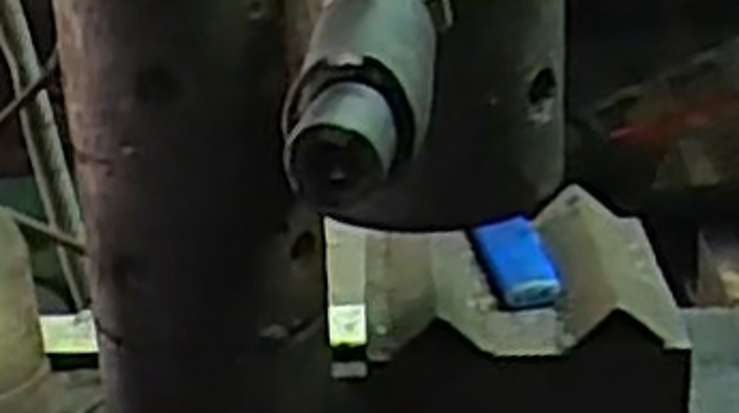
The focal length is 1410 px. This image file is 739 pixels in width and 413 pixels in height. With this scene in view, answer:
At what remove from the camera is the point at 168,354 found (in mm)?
502

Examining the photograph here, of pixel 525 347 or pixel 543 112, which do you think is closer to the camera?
pixel 543 112

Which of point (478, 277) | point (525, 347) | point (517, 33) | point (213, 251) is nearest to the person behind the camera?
point (517, 33)

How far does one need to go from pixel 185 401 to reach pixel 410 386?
8.9cm

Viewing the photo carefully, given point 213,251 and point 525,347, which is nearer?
point 213,251

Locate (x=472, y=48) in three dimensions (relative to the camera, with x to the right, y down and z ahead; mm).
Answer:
(31, -48, 432)

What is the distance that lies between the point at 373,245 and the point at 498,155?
0.592ft

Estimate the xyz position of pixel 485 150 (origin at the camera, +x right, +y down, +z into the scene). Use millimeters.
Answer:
(35, -17, 440)

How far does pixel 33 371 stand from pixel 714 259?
0.64m

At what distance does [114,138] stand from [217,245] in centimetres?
5.1

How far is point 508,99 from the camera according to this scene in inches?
17.34

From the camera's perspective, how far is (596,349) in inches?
20.98

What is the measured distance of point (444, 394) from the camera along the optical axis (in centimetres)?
54.1

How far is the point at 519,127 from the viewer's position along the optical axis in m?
0.45

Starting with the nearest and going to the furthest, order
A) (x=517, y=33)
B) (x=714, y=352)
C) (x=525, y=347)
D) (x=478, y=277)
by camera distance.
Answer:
1. (x=517, y=33)
2. (x=525, y=347)
3. (x=478, y=277)
4. (x=714, y=352)

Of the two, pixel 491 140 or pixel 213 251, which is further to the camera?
pixel 213 251

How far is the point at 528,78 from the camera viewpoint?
0.44 meters

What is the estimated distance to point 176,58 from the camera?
460 millimetres

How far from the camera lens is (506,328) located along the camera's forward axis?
0.55m

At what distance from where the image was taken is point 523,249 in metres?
0.58

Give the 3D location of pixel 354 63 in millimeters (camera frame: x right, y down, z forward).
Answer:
(-3, -30, 299)

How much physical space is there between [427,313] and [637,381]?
8.4 centimetres
